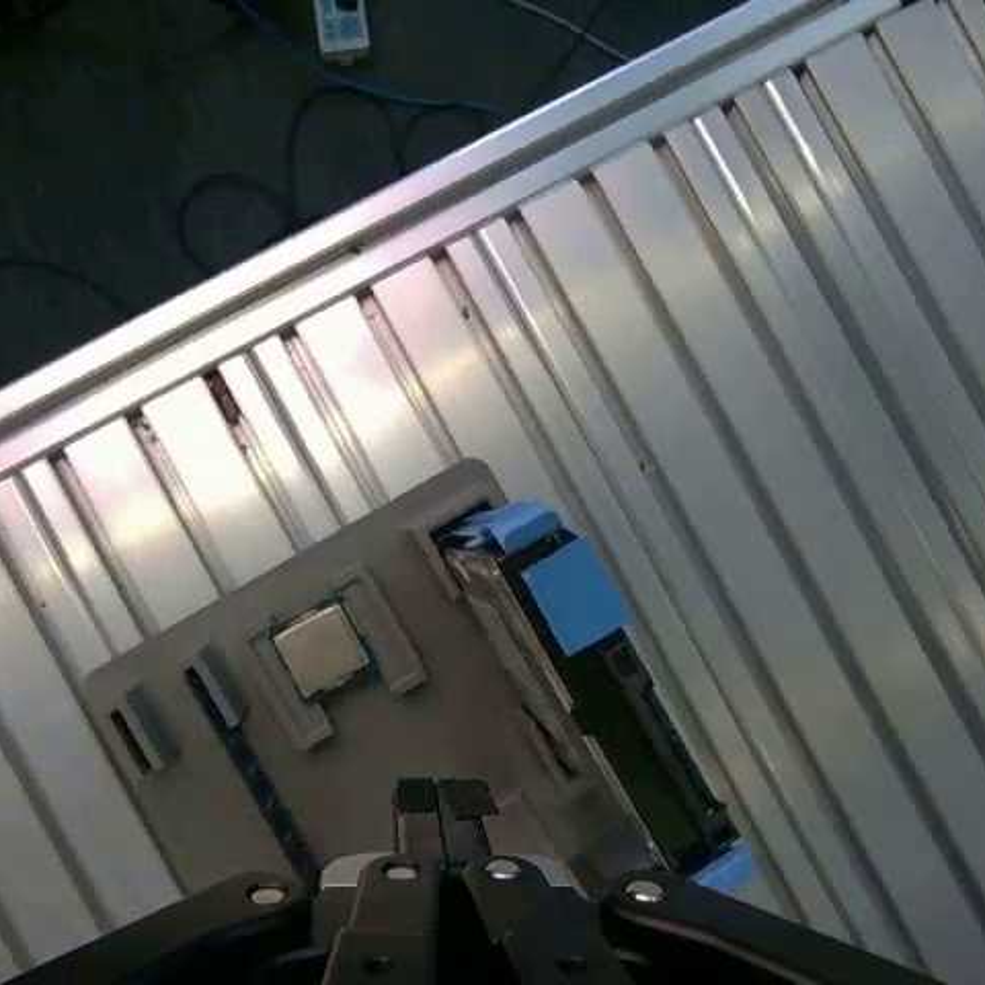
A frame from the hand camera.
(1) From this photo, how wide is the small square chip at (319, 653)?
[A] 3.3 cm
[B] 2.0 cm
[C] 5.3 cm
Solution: A
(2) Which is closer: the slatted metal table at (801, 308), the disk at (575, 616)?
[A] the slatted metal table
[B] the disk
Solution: B
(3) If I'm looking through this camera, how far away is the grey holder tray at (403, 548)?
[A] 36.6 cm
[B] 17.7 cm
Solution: A
